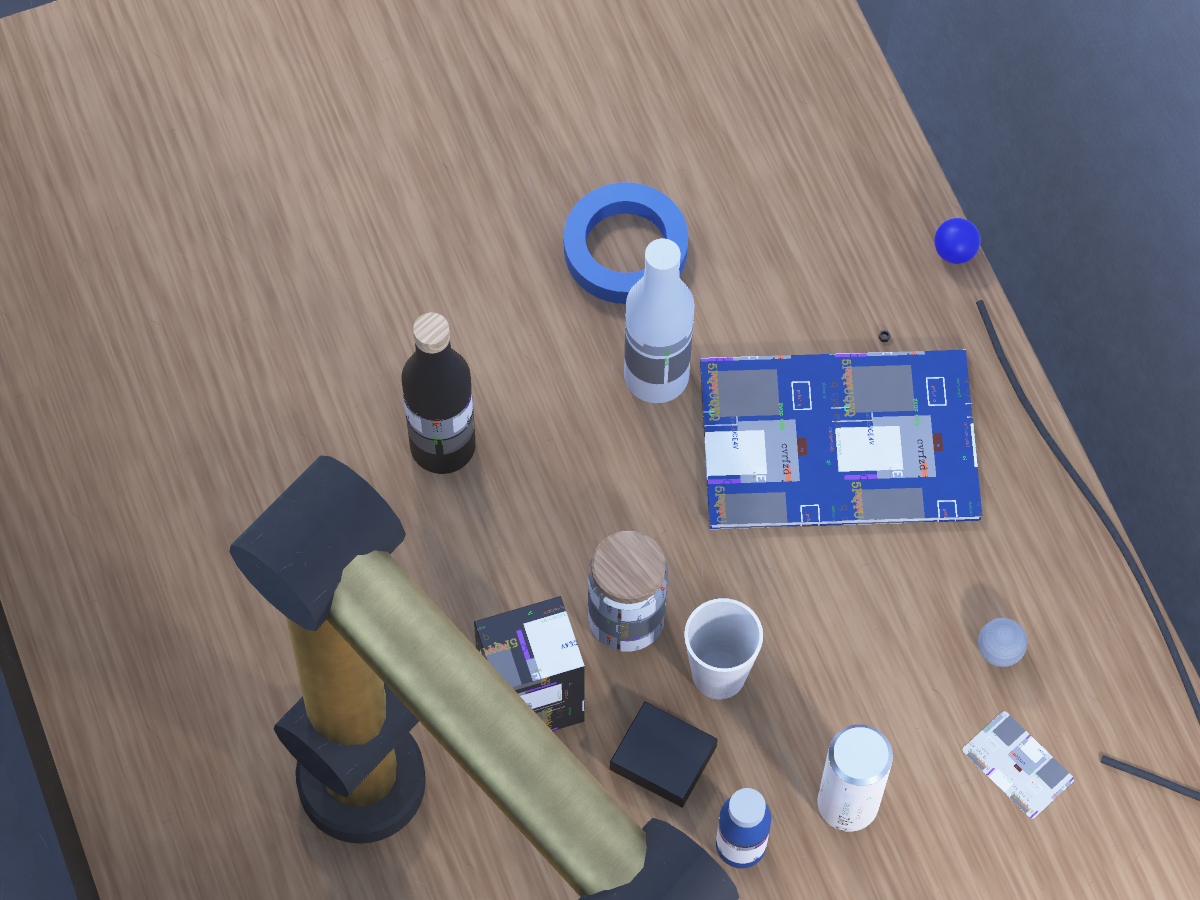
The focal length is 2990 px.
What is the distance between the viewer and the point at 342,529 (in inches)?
80.70

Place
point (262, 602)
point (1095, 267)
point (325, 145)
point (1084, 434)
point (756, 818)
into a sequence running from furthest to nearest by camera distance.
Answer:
1. point (1084, 434)
2. point (1095, 267)
3. point (325, 145)
4. point (262, 602)
5. point (756, 818)

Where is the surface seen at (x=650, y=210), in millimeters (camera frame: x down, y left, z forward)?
(-224, -47, 2798)

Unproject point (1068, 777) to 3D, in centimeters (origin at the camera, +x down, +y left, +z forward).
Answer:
(28.3, -40.5, 258.8)

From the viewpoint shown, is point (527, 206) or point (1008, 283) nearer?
point (527, 206)

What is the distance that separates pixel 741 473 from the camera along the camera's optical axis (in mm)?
2696

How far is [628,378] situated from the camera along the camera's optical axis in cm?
272.5

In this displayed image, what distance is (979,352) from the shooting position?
2.760 metres

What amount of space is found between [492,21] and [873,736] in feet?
2.806

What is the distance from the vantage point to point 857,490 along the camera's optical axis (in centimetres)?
269.0

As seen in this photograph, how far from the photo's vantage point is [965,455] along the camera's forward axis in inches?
106.49

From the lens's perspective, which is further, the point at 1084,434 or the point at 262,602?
the point at 1084,434

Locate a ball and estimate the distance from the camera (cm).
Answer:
(1002, 642), 259.7 cm

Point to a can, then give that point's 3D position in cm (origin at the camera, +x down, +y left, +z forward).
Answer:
[854,777], at (26.8, -20.8, 244.7)

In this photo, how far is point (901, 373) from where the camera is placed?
273.9 cm

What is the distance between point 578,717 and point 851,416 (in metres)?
0.383

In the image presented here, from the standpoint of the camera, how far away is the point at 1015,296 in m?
3.507

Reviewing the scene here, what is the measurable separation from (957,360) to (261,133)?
695 mm

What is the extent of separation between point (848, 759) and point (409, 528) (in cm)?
47.6
